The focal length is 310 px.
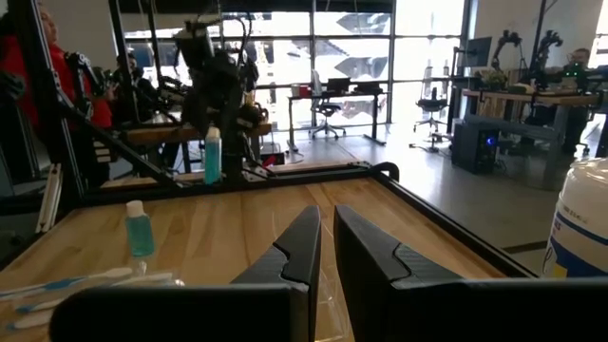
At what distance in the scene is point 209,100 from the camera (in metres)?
0.531

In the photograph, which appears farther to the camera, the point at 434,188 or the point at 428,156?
the point at 428,156

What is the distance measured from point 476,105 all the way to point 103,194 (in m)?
3.717

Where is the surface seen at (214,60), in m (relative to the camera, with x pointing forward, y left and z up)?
(0.550, 0.157, 0.192)

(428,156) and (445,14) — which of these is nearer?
(428,156)

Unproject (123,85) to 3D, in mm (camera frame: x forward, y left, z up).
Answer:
(1665, 968, 446)

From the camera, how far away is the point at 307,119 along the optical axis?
14.142 feet

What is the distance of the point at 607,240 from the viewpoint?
178 millimetres

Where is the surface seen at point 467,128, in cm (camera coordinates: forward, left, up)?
(314.7, -169.6, 40.4)

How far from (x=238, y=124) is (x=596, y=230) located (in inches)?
20.18

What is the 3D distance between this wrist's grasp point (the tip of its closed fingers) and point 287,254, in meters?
0.043

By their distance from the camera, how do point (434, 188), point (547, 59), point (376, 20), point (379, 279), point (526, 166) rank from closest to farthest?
point (379, 279)
point (434, 188)
point (526, 166)
point (547, 59)
point (376, 20)

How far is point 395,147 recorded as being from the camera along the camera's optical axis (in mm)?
4135

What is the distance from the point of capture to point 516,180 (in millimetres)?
2978

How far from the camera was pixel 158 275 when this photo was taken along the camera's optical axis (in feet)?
1.422

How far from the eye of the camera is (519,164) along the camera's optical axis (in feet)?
10.218

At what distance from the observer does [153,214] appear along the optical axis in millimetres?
651

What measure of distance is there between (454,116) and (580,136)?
1.331 meters

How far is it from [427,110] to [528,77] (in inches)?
57.51

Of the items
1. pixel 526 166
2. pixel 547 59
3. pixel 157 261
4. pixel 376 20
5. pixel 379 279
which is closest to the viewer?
pixel 379 279

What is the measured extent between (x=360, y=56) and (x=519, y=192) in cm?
275.3

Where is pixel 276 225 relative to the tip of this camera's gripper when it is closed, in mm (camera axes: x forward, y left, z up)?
(480, 59, -91)

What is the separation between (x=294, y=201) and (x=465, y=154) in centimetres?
303.6

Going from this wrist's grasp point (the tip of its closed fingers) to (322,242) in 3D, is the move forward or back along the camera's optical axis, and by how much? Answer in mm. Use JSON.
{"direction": "forward", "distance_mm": 417}

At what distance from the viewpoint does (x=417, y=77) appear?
4636 mm

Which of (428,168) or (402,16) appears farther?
(402,16)

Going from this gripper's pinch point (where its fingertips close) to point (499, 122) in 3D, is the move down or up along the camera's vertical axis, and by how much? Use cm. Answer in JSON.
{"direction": "up", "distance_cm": 47.2}
